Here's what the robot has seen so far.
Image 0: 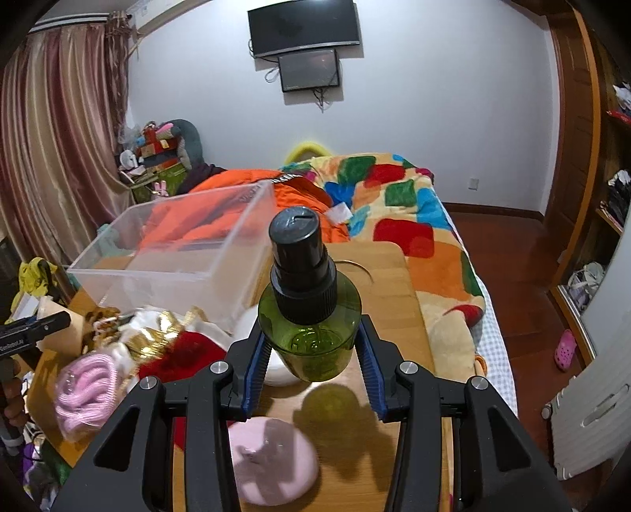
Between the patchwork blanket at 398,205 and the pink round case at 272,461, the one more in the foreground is the pink round case.
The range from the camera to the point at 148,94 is 141.2 cm.
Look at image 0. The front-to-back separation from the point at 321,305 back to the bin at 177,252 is 24.3 cm.
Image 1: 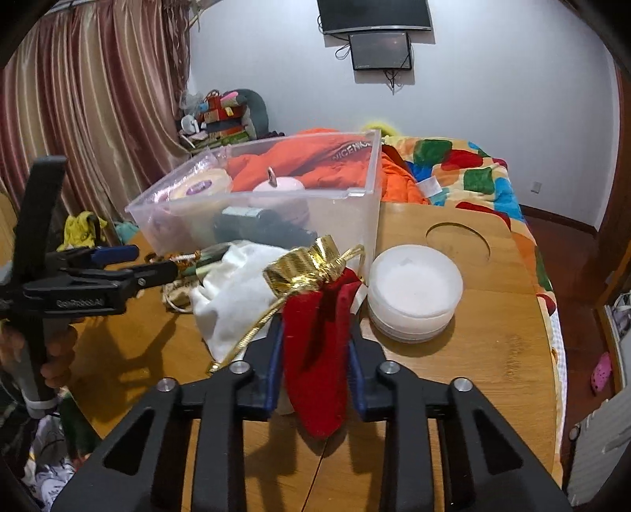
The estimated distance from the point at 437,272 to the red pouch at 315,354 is 9.9 cm.
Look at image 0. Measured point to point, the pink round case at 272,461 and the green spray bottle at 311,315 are 8.9 cm apart.
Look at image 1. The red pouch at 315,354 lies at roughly 9.8 cm from the camera.
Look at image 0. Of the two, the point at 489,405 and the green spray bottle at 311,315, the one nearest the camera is the point at 489,405.
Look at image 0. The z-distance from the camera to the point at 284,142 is 165.9 cm.
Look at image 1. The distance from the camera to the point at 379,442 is 10.1 cm.
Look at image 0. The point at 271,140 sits 165.6 cm from the camera.
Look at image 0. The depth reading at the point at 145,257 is 33.0 cm.
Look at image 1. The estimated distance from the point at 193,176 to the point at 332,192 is 18.0 cm.
